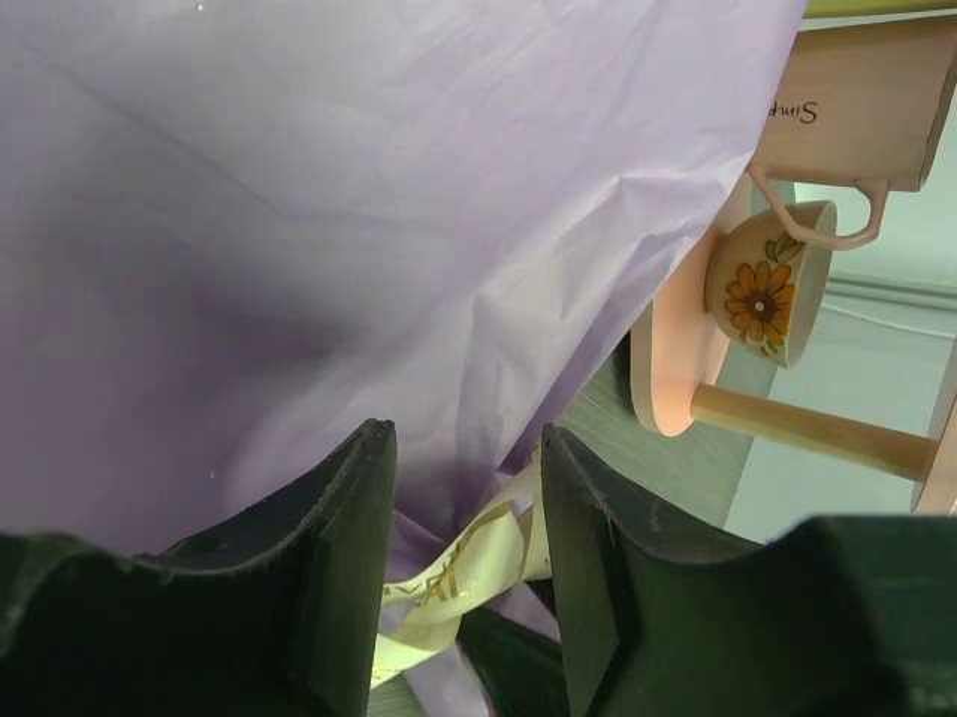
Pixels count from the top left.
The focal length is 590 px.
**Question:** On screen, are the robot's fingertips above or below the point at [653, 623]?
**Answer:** The robot's fingertips appear above the point at [653, 623] in the picture.

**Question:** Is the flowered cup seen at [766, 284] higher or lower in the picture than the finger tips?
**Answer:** The flowered cup seen at [766, 284] is higher in the picture.

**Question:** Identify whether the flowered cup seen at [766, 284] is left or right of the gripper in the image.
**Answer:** That's right.

